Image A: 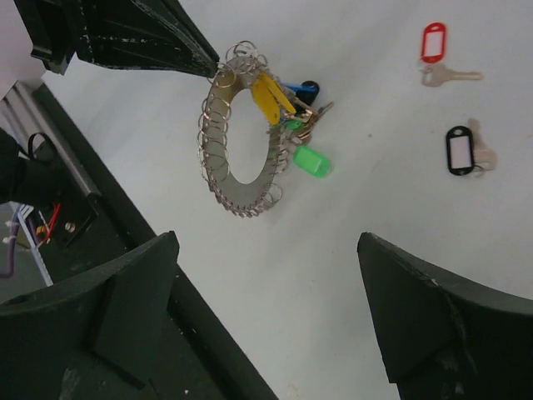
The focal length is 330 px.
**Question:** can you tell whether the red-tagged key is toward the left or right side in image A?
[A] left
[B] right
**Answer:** [B]

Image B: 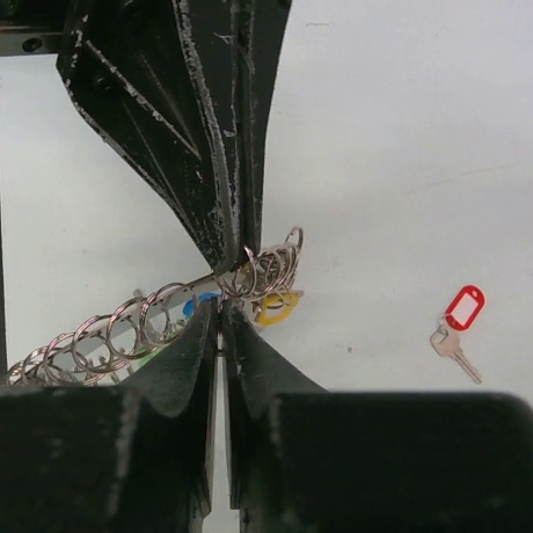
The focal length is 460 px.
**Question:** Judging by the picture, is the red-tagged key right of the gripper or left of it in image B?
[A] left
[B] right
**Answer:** [B]

